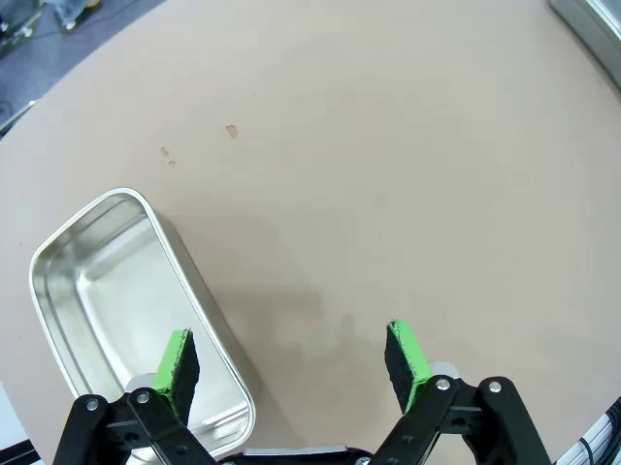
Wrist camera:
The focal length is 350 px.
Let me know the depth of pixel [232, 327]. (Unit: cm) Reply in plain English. It's roughly 25cm from the lens.
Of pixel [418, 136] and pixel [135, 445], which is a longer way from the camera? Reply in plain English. Pixel [418, 136] sits farther back.
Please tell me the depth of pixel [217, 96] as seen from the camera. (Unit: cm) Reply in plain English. I'd say 27cm.
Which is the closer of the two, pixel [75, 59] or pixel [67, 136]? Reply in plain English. Closer: pixel [67, 136]
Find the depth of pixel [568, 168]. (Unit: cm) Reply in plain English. Approximately 24cm.
